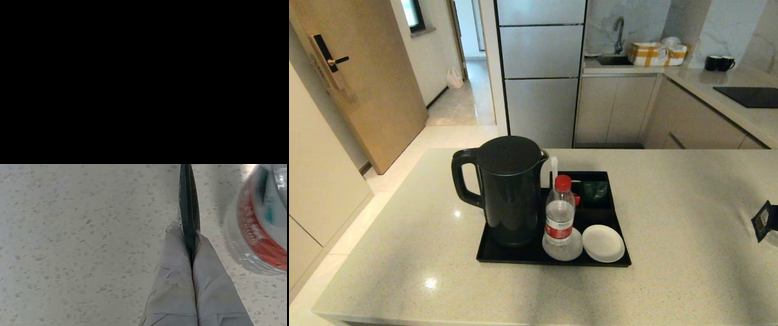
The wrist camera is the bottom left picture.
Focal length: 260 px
- How far is pixel [79, 187] from where the picture was taken in centimetres? Return JSON.
- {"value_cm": 22}
- How far is pixel [51, 280] from where the picture was taken in centimetres? Return JSON.
- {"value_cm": 22}
- How far is pixel [221, 218] from where the picture was taken in centimetres? Return JSON.
- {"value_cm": 20}
- How far is pixel [13, 275] from where the picture was taken in centimetres? Return JSON.
- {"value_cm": 22}
- How far is pixel [42, 294] from where the picture was taken in centimetres? Return JSON.
- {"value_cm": 22}
- How far is pixel [238, 176] from where the picture was taken in centimetres? Return JSON.
- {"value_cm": 20}
- Pixel [220, 192] is how far from the camera in centimetres? Return JSON.
- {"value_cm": 20}
